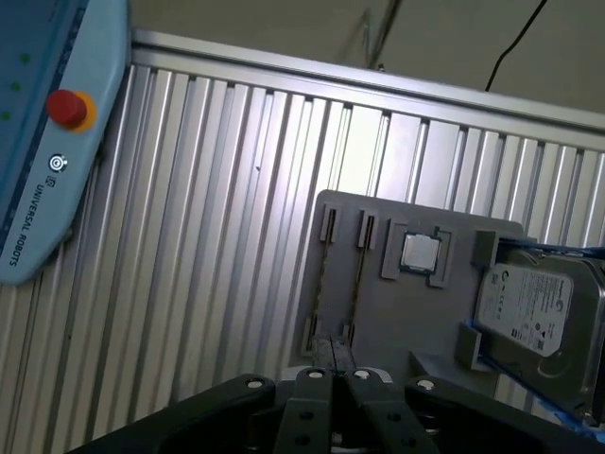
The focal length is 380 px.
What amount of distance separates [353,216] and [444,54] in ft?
3.19

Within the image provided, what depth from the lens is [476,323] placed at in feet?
1.16

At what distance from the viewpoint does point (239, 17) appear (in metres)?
1.13

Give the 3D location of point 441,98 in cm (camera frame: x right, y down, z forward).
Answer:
(13.8, -13.2, 37.0)

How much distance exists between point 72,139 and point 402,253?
322mm

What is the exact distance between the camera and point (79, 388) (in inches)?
15.01

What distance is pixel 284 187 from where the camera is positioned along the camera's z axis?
374 mm

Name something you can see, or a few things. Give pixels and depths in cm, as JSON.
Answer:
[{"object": "ribbed table", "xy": [207, 236], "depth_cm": 37.5}, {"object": "blue teach pendant", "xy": [48, 141], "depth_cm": 33.5}, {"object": "grey holder", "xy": [378, 312], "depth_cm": 36.8}, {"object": "square processor", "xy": [420, 253], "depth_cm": 35.5}]

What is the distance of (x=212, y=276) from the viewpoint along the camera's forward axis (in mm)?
375

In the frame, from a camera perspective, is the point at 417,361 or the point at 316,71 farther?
the point at 316,71

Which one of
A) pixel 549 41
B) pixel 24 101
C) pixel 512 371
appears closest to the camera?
pixel 512 371

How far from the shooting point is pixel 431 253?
1.166 feet

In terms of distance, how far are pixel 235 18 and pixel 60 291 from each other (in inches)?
40.63

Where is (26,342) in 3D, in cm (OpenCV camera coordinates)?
(-28.6, 11.6, 38.2)

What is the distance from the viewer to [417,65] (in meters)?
1.10

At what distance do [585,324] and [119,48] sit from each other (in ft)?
1.38

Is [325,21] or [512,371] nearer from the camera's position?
[512,371]

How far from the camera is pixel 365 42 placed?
111.6 centimetres
